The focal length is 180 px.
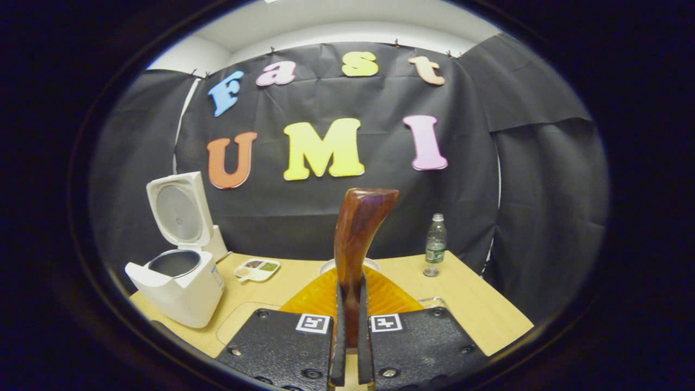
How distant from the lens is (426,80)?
0.66 m

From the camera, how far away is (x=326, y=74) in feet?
2.25

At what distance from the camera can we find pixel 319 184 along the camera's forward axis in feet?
2.48

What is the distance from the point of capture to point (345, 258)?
0.292ft

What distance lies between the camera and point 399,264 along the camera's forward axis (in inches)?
23.01

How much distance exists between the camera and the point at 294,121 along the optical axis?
72.7 cm

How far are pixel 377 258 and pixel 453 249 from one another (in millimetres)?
431

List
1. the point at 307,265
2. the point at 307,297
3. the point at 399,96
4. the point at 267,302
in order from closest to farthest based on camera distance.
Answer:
the point at 307,297 → the point at 267,302 → the point at 307,265 → the point at 399,96

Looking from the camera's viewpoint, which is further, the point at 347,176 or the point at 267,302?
the point at 347,176

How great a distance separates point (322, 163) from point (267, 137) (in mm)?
321

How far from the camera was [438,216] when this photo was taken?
456 millimetres

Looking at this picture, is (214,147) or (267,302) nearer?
(267,302)

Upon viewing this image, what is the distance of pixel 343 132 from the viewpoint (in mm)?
740

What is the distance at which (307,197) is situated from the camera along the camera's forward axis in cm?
75.5

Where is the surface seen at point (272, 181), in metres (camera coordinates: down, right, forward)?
(-0.095, -0.349, 0.744)

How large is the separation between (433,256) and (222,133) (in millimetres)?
1141

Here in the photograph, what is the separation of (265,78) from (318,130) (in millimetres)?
537

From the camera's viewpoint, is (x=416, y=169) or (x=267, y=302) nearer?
(x=267, y=302)

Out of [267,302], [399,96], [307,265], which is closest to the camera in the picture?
[267,302]

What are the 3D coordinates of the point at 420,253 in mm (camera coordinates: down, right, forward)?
(309, 369, 774)

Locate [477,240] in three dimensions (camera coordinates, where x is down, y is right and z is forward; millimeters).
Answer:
(269, 752, 760)

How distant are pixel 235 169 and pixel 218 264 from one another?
0.52 m

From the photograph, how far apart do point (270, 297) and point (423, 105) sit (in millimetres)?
1100
